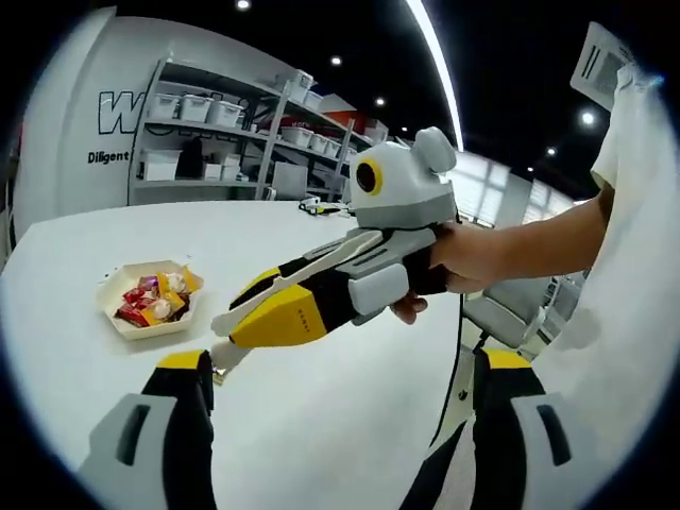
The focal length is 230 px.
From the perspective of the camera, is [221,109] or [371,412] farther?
[221,109]

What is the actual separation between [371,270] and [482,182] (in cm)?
618.8

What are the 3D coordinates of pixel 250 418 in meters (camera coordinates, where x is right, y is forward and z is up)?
(-0.107, 0.188, -0.185)

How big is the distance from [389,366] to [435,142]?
12.96 inches

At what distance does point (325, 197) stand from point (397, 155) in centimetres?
394.5

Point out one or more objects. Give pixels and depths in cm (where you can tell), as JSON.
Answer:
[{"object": "cream hexagonal tray", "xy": [118, 323]}, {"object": "grey chair", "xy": [510, 308], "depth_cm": 132.8}, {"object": "white table", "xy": [320, 435], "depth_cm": 19.4}]

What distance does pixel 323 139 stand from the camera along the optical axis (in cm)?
303.4

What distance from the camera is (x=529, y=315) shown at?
117.0 cm

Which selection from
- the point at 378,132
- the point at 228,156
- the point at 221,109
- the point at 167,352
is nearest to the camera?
the point at 167,352

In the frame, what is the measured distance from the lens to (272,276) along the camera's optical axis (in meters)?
0.156

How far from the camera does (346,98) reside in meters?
3.713

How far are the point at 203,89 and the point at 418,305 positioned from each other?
9.662ft

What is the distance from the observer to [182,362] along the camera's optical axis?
0.073 meters

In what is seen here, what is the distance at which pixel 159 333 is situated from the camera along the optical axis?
221 millimetres

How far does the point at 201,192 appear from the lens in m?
2.241

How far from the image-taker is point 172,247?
473 millimetres

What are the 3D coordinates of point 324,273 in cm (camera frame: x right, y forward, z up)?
(-1.1, 12.3, -1.0)

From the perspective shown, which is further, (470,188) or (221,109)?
(470,188)
